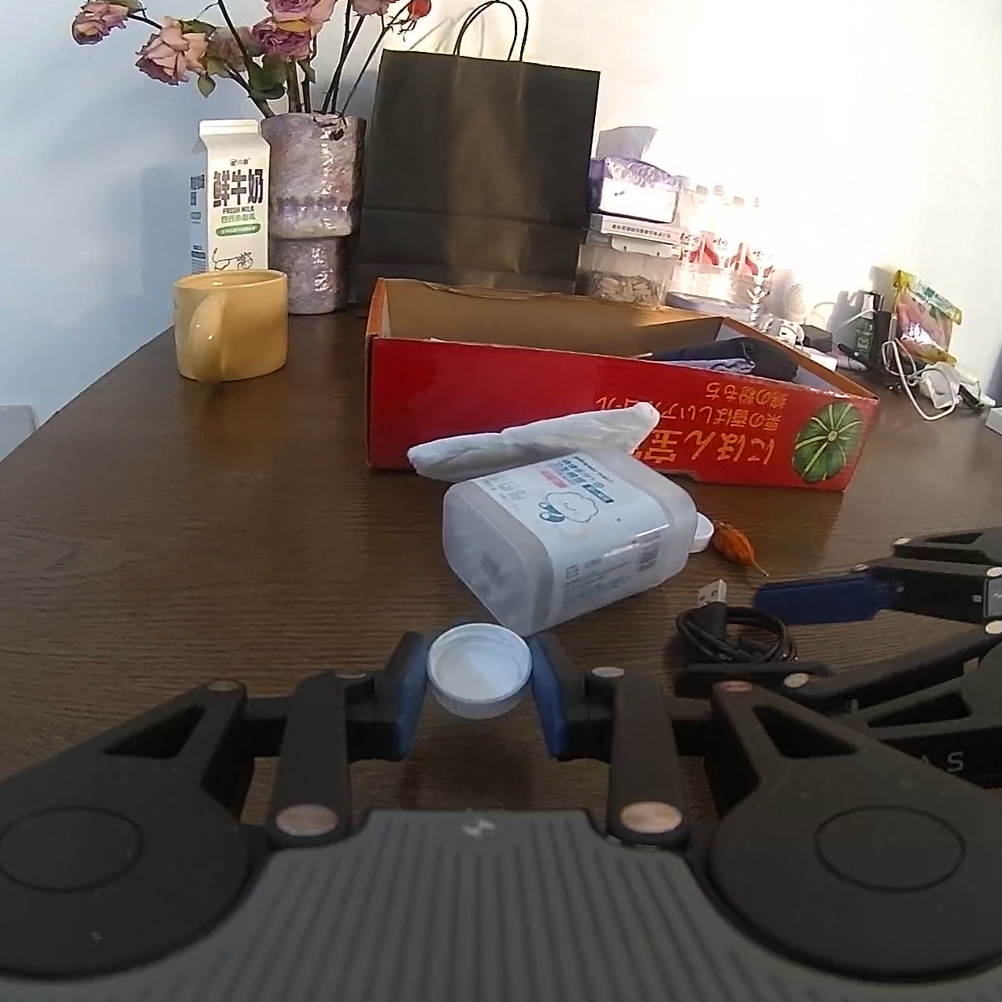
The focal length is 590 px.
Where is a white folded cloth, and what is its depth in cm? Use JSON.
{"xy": [531, 444], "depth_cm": 24.7}
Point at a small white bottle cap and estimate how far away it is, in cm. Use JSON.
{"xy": [480, 670], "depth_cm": 13.4}
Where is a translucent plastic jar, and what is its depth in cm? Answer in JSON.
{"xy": [563, 537], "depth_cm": 19.7}
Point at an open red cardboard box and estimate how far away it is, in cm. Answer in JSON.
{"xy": [525, 395], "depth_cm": 29.3}
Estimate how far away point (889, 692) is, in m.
0.115
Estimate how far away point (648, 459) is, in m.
0.324
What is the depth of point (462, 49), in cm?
59.2
